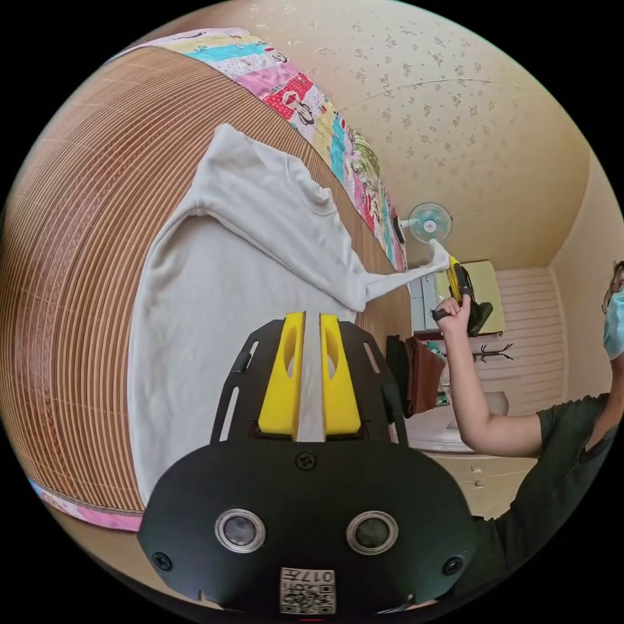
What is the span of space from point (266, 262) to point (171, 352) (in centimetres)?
15.7

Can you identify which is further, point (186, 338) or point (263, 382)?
point (186, 338)

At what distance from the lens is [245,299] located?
0.670ft

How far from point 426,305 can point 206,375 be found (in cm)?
212.1

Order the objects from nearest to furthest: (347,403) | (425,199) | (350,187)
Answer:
(347,403) → (350,187) → (425,199)

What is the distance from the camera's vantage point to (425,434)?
1.789 meters

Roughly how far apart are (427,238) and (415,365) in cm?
98.8

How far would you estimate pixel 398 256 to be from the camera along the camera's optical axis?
1027 millimetres

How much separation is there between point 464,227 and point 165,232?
202.9 cm

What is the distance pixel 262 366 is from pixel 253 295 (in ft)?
0.485

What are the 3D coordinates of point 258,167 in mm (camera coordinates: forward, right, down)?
(207, -84, -224)

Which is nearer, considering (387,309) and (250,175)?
(250,175)

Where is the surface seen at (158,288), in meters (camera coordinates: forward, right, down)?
(0.126, -0.140, -0.027)

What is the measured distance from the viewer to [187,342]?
149 mm

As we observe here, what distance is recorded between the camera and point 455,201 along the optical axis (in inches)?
39.45

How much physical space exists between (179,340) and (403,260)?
4.430 ft

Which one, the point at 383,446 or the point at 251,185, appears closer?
the point at 383,446

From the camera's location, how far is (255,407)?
0.066 meters

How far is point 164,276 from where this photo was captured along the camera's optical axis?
0.131 metres

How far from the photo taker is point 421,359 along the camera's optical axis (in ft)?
2.120

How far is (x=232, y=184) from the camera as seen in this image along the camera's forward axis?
175mm

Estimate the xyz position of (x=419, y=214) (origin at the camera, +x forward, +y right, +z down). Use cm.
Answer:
(101.8, 71.9, -71.8)

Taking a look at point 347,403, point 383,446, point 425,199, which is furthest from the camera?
point 425,199
